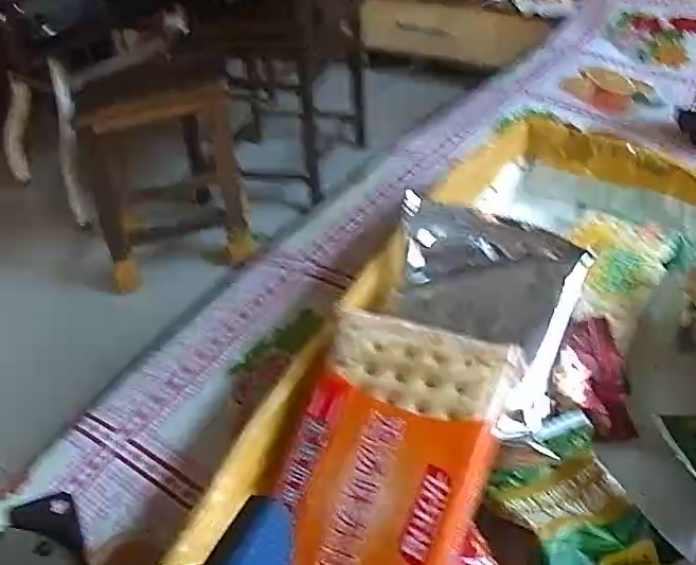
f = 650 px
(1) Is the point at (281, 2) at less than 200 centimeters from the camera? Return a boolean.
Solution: True
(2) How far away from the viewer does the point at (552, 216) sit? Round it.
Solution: 32 centimeters
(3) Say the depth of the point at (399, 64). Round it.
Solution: 238 centimeters
